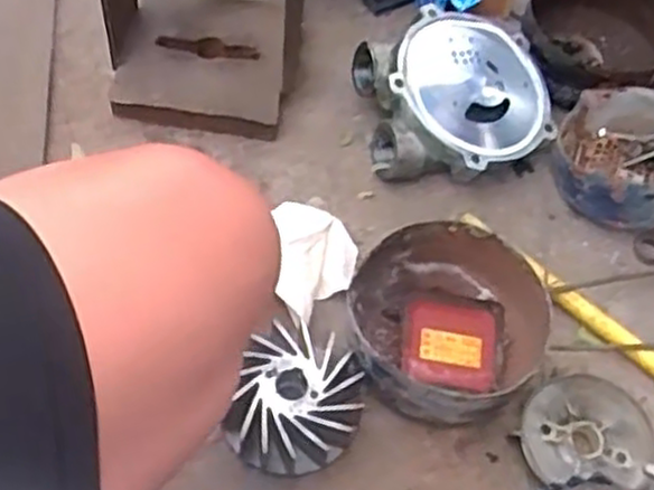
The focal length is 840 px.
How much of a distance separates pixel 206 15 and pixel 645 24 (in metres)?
0.576

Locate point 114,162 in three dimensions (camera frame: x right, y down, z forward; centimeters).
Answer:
(-11.8, -4.6, 46.1)

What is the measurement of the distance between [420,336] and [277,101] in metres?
0.323

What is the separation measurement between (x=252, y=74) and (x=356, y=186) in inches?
7.29

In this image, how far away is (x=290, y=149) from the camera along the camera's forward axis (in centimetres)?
101.4

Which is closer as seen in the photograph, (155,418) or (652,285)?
(155,418)

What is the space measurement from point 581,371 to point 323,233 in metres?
0.305

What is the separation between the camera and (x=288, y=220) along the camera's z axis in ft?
3.050

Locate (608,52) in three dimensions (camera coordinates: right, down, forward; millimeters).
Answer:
(385, -265, 1156)

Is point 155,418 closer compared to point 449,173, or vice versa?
point 155,418

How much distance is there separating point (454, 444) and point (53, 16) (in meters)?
0.700

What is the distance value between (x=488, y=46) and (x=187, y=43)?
0.367 metres

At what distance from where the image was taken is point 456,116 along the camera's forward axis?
957 mm

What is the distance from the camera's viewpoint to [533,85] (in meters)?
1.012

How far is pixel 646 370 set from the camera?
872mm

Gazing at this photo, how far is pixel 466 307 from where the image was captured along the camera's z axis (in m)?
0.902

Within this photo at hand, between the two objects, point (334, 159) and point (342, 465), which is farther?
point (334, 159)

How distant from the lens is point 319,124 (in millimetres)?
1036

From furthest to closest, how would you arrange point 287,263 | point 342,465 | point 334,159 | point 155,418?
point 334,159 > point 287,263 > point 342,465 > point 155,418

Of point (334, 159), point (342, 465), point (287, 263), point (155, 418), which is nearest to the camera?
point (155, 418)

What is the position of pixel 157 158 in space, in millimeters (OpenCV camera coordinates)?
(-94, -48, 460)

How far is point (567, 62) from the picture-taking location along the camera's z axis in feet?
3.376

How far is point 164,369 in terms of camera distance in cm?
42.0
